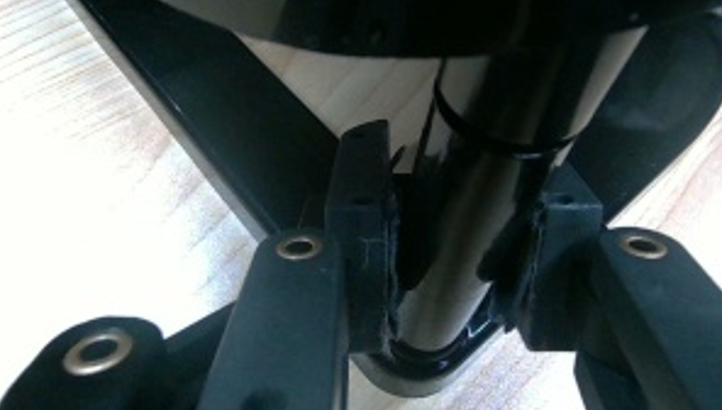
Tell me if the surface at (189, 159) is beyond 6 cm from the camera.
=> yes
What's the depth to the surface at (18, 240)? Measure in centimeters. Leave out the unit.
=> 12.9
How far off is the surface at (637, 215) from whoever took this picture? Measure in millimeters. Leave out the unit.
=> 133
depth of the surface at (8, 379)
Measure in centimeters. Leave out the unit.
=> 11.3
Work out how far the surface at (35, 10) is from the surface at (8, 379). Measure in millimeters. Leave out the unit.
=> 116
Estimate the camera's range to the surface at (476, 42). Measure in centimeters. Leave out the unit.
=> 4.5
